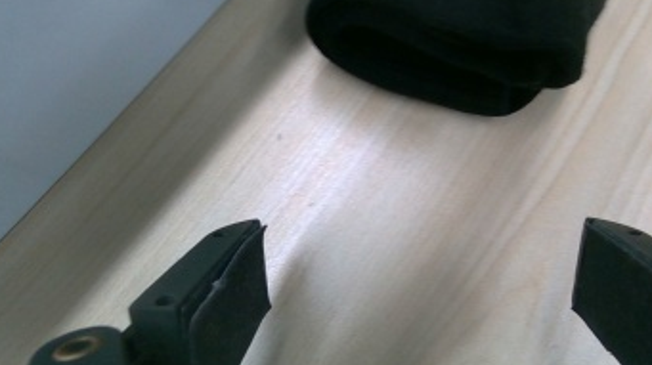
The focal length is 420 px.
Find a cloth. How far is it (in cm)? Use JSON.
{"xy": [454, 44], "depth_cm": 10.3}
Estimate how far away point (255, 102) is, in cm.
13.4
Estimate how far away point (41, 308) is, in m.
0.11
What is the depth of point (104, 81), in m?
0.12
